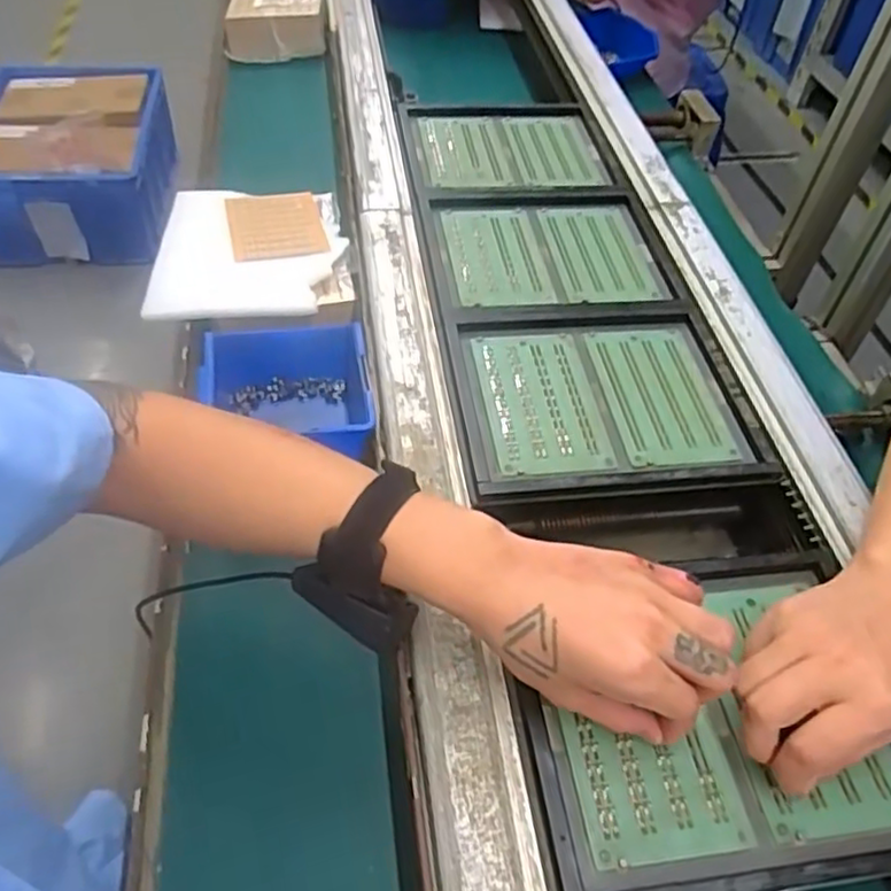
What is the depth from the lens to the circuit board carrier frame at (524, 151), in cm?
79.5
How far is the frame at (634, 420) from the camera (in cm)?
57.0
